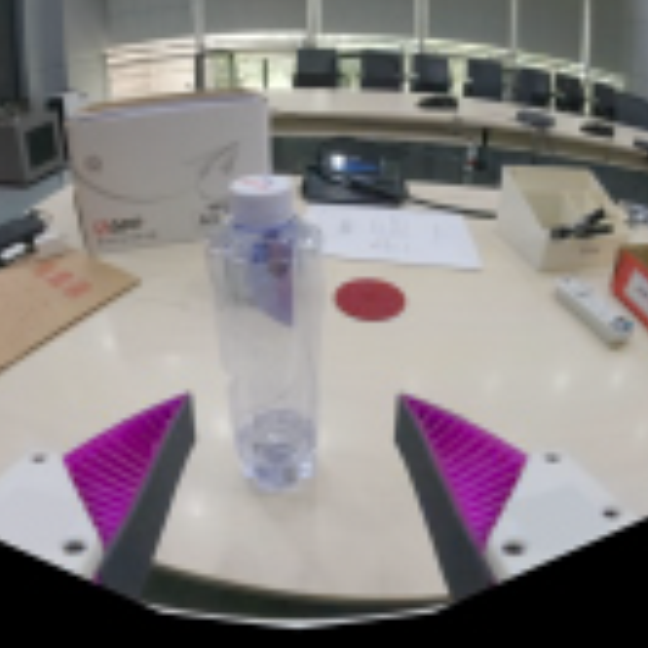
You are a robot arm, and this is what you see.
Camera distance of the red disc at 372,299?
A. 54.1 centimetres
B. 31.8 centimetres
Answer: A.
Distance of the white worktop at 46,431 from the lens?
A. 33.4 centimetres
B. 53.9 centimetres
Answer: A.
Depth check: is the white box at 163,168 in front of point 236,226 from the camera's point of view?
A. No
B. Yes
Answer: A.
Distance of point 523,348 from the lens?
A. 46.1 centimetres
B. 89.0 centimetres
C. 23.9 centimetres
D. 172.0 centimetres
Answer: A.
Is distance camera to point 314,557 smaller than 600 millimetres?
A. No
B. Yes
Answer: B.
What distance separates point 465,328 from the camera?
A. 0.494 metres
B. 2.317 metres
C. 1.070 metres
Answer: A.
